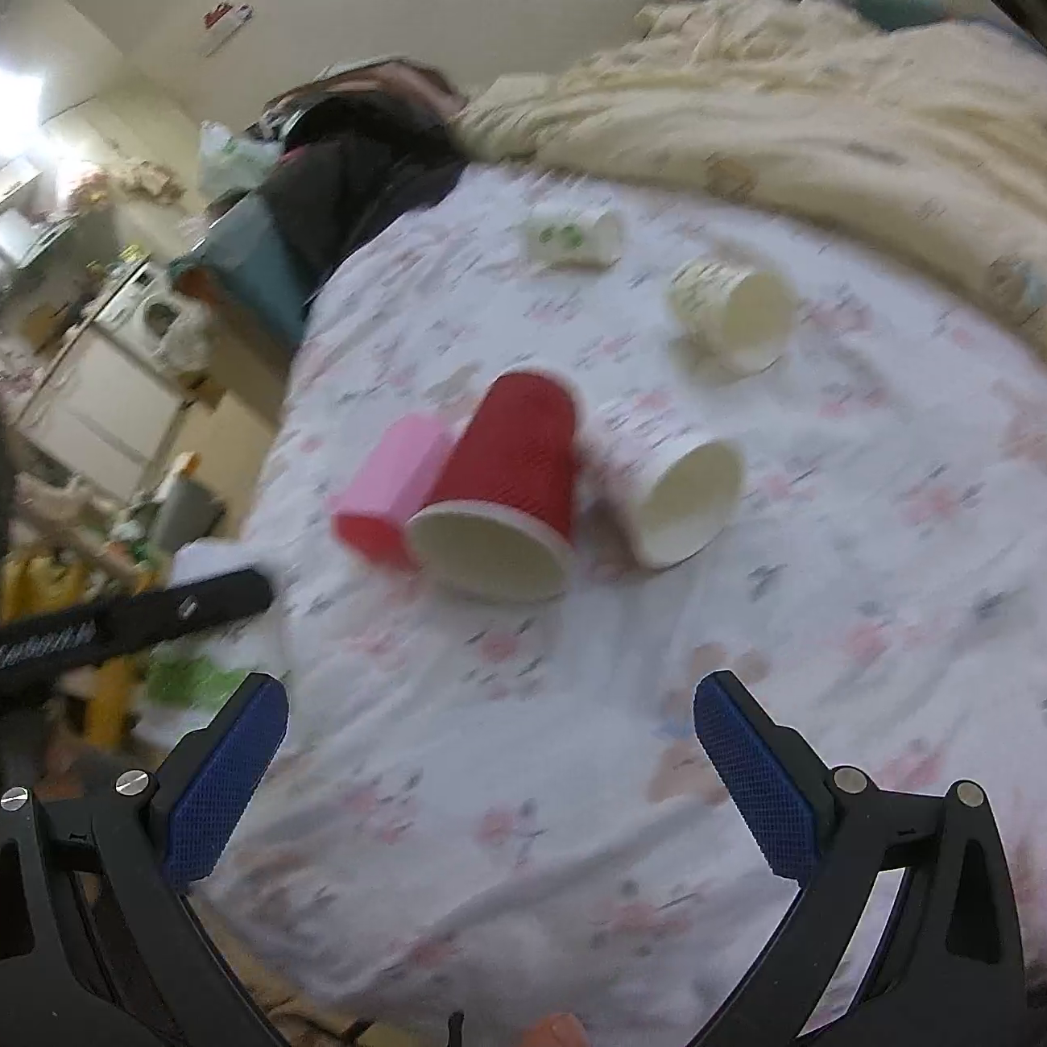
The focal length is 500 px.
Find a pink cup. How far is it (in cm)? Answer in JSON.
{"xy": [395, 477], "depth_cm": 29.5}
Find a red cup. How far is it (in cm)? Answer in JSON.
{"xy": [494, 525], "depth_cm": 22.5}
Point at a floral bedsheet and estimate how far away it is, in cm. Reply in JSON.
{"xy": [490, 819], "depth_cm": 21.7}
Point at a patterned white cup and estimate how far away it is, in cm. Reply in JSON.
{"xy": [556, 234], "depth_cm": 39.4}
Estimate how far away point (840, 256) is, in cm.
26.5
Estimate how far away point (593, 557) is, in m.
0.269
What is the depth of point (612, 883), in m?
0.171
